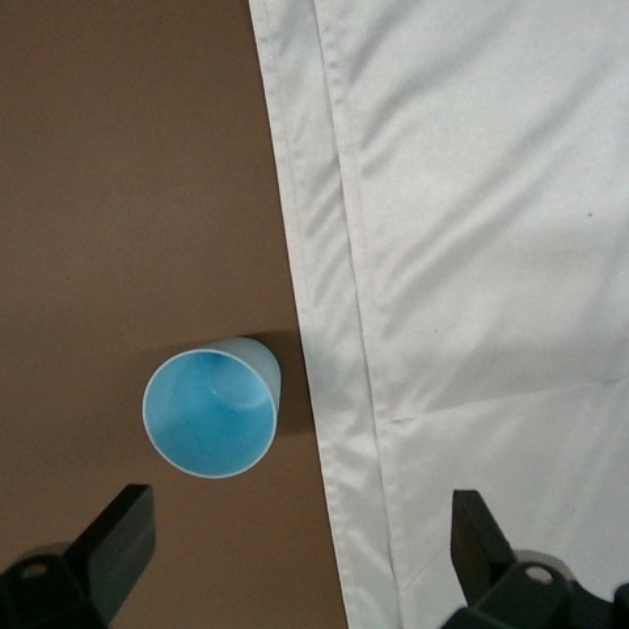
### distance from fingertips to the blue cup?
About 21.2 cm.

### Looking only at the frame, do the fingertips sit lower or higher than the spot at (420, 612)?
Higher.

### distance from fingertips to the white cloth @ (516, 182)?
About 26.1 cm.

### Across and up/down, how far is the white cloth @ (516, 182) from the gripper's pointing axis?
12.9 cm right; 13.7 cm up.

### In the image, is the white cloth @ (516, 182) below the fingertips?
No.

